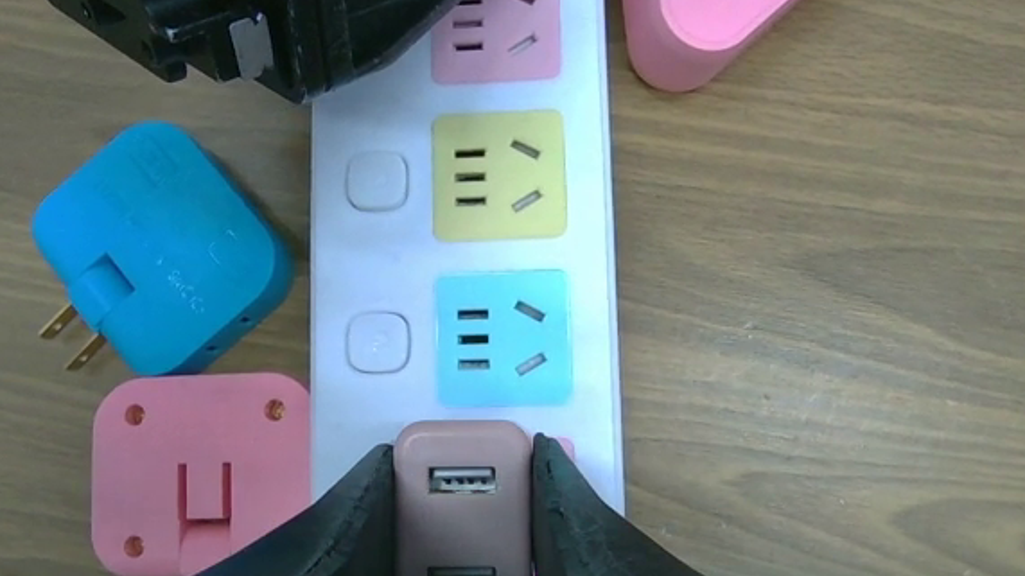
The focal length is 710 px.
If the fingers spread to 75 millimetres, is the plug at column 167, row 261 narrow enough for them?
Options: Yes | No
Yes
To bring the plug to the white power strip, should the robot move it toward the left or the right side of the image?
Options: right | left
right
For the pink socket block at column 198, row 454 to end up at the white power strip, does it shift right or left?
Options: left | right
right
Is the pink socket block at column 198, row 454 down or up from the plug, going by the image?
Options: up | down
down
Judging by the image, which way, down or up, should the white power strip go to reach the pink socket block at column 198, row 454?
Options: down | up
down
